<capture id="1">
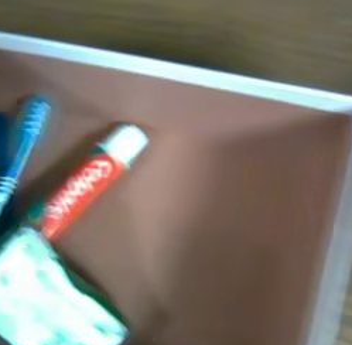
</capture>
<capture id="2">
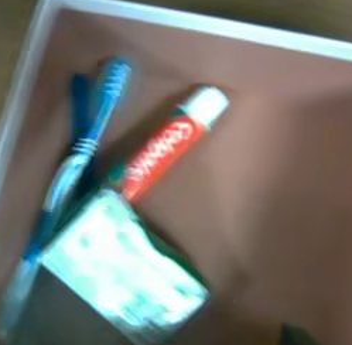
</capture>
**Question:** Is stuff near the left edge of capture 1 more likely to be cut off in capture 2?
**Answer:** No.

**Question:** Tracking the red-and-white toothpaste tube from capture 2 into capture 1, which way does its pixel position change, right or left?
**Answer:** Left.

